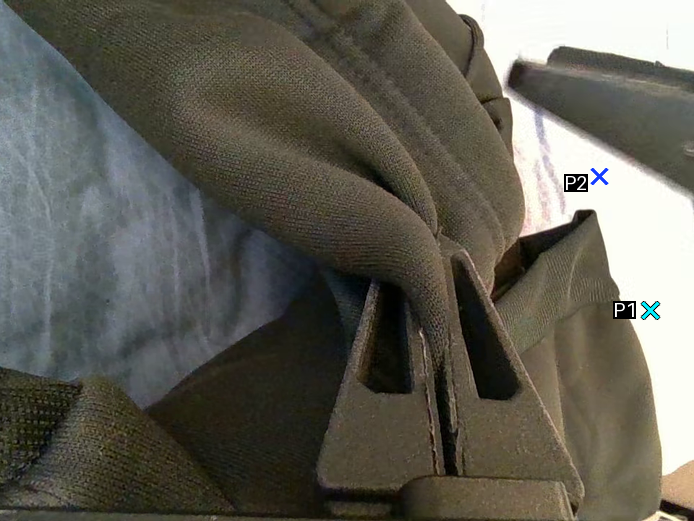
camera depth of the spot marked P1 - 48.1 centimeters
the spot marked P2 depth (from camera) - 45.8 centimeters
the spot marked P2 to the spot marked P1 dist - 15.8 centimeters
